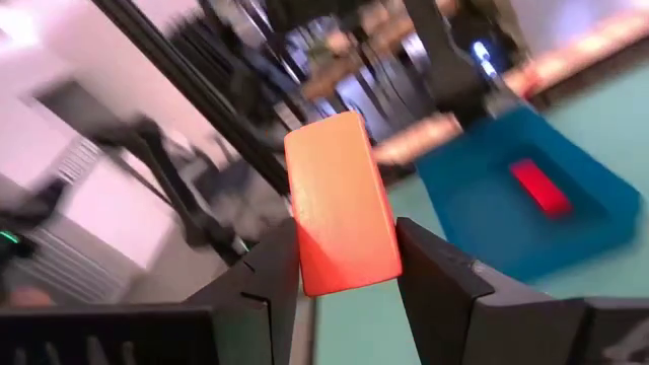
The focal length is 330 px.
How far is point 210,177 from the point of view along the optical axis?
2620mm

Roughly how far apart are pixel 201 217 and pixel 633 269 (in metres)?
0.726

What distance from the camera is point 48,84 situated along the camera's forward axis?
3.316 m

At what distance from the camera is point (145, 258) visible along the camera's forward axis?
349.9cm

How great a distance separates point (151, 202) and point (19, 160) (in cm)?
118.8

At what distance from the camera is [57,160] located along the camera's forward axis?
313.0 centimetres

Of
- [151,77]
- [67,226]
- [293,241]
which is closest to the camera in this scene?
[293,241]

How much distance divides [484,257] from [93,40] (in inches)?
162.73

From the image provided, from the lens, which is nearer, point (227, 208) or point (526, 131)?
point (526, 131)

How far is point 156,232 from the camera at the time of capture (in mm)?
3672

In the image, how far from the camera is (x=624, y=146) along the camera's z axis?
42.4 cm

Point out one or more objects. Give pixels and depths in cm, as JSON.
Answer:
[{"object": "red-orange block", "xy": [340, 204], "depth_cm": 10.1}, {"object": "red bar", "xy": [537, 188], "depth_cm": 44.2}]

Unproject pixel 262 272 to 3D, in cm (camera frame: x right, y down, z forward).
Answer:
(-1.3, 1.9, 7.0)

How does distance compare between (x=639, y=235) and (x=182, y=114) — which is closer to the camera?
(x=639, y=235)

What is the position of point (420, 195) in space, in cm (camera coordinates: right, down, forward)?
(17.7, 2.4, 59.6)

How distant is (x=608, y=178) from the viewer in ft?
1.153

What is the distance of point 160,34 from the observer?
50.7 cm

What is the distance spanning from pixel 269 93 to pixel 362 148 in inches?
75.99
